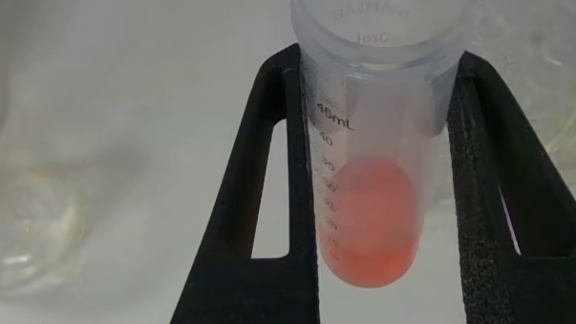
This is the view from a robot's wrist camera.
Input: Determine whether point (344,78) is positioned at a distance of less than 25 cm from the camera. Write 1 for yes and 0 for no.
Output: 1
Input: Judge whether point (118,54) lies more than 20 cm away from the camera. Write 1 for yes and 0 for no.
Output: 1
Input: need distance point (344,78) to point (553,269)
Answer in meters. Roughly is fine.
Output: Around 0.05 m
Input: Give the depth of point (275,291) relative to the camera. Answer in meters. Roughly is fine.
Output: Around 0.08 m
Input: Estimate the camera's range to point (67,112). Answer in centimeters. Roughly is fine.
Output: Around 36 cm
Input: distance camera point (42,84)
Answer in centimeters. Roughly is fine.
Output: Around 37 cm
